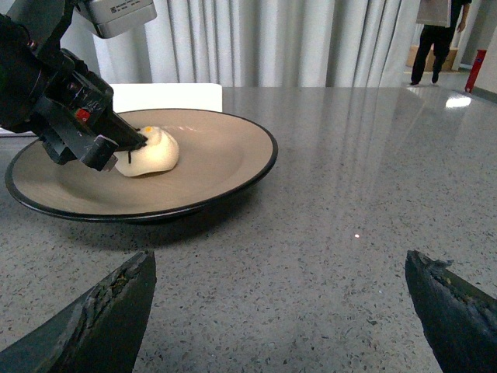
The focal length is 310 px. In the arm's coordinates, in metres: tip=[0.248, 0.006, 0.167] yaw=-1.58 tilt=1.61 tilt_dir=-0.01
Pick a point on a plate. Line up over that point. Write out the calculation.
Plate: at (226, 159)
Spot straight below the gripper: below the image
Offset right in the image ≈ -0.031 m
Offset up in the image ≈ 0.206 m
Image right, in the arm's axes = (cos(yaw), sin(yaw)) = (cos(-1.58), sin(-1.58)) = (-0.009, -1.000)
Image up, in the arm's axes = (-sin(yaw), cos(yaw)) = (1.000, -0.009)
Move = offset right * image right + offset up * image up = -0.031 * (-0.009, -1.000) + 0.206 * (1.000, -0.009) = (0.206, 0.029) m
Goal = tip + move = (0.248, 0.006) + (0.206, 0.029) = (0.454, 0.035) m
Distance to move = sqrt(0.206^2 + 0.029^2) = 0.208 m
Already lined up (within 0.02 m)? 0.208 >= 0.02, so no
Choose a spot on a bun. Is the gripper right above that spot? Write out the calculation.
Bun: at (151, 152)
Spot straight below the gripper: below the image
Offset right in the image ≈ -0.091 m
Offset up in the image ≈ 0.169 m
Image right, in the arm's axes = (cos(yaw), sin(yaw)) = (cos(-1.58), sin(-1.58)) = (-0.009, -1.000)
Image up, in the arm's axes = (-sin(yaw), cos(yaw)) = (1.000, -0.009)
Move = offset right * image right + offset up * image up = -0.091 * (-0.009, -1.000) + 0.169 * (1.000, -0.009) = (0.170, 0.089) m
Goal = tip + move = (0.248, 0.006) + (0.170, 0.089) = (0.418, 0.095) m
Distance to move = sqrt(0.170^2 + 0.089^2) = 0.192 m
Lined up (within 0.02 m)? 0.192 >= 0.02, so no
